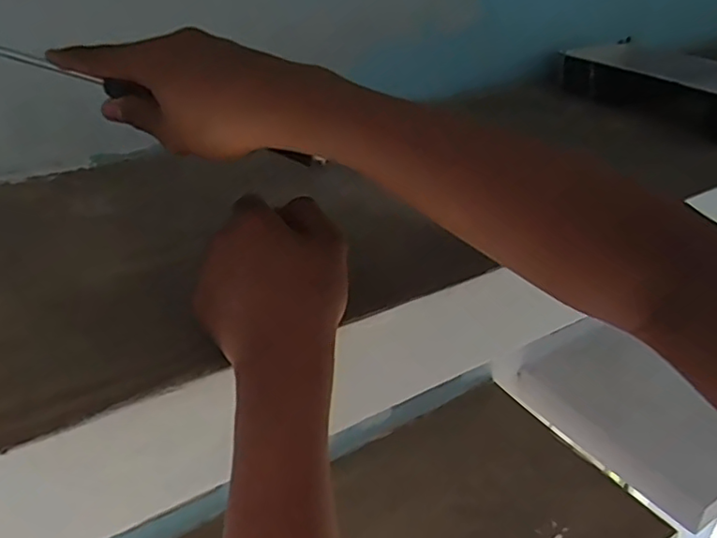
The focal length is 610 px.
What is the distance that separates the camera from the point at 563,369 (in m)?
1.108

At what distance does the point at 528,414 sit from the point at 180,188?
2.547 feet

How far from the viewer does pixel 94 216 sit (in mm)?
544

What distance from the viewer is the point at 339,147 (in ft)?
1.099

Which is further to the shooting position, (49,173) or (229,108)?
(49,173)

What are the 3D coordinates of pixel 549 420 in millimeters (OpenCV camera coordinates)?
(368, 291, 1153)

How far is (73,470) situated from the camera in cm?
33.0

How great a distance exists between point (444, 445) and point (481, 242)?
2.545 ft

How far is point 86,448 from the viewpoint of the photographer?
0.330 metres

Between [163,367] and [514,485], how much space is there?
2.543 ft

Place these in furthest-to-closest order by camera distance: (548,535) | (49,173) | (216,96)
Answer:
(548,535) → (49,173) → (216,96)

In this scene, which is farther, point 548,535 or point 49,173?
point 548,535

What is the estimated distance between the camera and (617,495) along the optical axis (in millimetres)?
921

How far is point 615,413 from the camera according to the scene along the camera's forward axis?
1079 mm

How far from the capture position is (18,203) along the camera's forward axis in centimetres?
56.6

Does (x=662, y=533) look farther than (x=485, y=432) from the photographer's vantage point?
No

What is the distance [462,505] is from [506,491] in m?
0.079

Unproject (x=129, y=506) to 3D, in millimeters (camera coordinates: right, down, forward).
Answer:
(-132, 138, 355)

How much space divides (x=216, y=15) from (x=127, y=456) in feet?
2.499

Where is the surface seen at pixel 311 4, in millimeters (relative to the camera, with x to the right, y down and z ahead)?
(-65, -367, 841)

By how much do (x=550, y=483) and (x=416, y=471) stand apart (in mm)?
216

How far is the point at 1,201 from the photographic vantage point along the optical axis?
567 millimetres

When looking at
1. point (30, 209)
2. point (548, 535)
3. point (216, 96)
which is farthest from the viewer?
point (548, 535)
